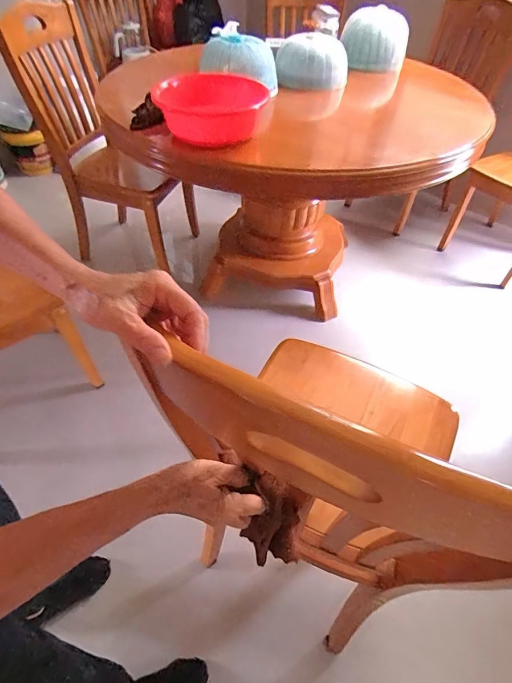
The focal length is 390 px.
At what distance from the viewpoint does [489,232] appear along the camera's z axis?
80.12 inches

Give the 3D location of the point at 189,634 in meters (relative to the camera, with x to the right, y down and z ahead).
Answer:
(-0.152, 0.671, 0.886)

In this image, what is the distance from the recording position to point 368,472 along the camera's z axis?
0.261 m

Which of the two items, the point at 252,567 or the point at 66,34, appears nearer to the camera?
the point at 252,567

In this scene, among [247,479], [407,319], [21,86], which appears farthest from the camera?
[407,319]

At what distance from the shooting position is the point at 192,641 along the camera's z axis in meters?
0.875

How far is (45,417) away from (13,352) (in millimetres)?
289

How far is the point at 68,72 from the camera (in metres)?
1.487

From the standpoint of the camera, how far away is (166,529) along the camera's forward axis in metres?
1.037

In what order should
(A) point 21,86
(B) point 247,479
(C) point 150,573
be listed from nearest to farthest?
(B) point 247,479 < (C) point 150,573 < (A) point 21,86

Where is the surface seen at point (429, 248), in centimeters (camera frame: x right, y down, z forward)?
(87.9, -47.2, 195.8)

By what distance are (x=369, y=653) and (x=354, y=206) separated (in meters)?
1.839

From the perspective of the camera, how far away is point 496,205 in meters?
1.991

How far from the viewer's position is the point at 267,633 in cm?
88.2

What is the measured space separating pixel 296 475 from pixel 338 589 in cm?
76.7

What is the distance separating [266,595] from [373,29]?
6.188ft

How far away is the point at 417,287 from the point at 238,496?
5.602 feet

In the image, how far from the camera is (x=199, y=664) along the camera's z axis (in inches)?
33.15

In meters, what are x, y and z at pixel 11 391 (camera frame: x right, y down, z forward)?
(-0.832, 0.172, 1.317)

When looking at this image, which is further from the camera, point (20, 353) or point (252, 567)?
point (20, 353)

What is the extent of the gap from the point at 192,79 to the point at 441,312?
1.473 metres

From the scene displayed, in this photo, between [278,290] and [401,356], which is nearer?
[278,290]

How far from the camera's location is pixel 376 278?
190.5cm
